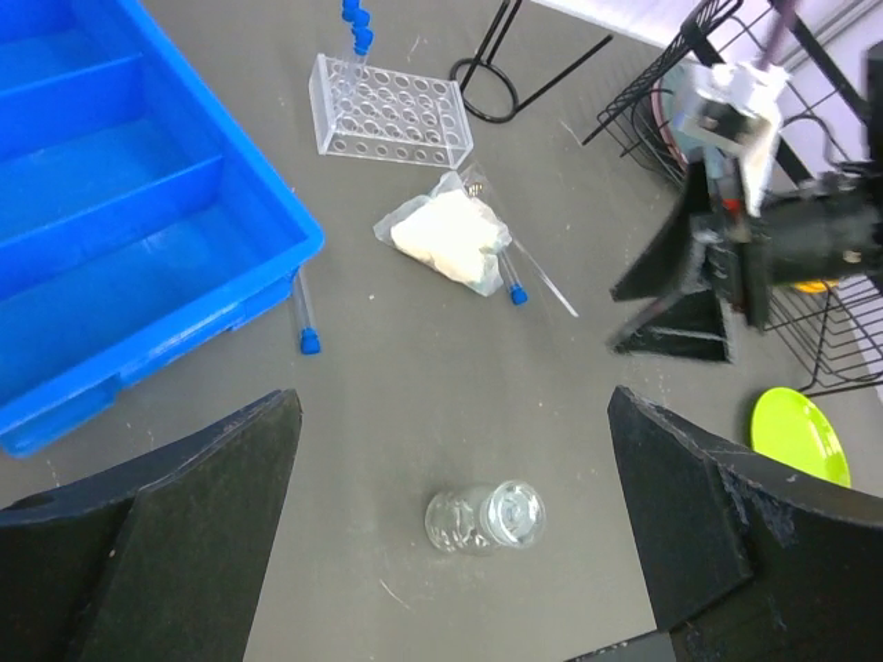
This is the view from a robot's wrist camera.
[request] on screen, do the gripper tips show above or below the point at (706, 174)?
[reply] Below
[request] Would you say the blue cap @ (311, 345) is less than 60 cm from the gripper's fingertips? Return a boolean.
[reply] True
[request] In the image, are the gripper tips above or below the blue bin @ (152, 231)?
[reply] Below
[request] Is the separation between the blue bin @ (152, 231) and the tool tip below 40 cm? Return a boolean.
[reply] True
